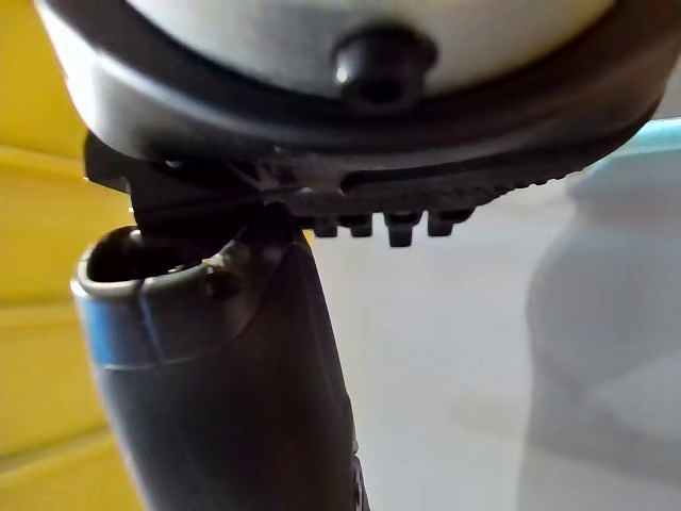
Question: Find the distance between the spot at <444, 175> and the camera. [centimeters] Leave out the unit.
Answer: 7.0

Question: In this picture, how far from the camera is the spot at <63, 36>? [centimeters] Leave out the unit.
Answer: 4.9

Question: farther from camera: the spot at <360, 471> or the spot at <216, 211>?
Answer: spot at <360, 471>

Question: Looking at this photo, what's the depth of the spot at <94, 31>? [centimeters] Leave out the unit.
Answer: 4.8

